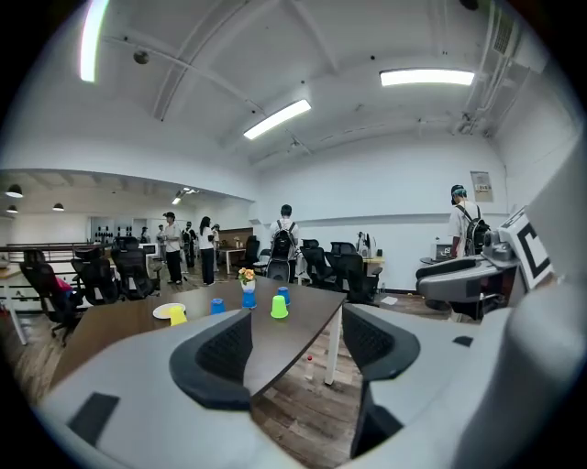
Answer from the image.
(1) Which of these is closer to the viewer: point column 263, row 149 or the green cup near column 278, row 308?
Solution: The green cup near column 278, row 308.
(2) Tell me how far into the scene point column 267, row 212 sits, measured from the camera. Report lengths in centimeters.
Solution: Around 356.3 centimeters.
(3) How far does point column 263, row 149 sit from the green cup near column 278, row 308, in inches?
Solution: Around 140.2 inches.
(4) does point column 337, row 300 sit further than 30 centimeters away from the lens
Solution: Yes.
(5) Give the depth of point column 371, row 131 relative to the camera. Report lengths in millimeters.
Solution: Around 2064 millimeters.
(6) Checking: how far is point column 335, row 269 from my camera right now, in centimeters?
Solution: Around 175.8 centimeters.
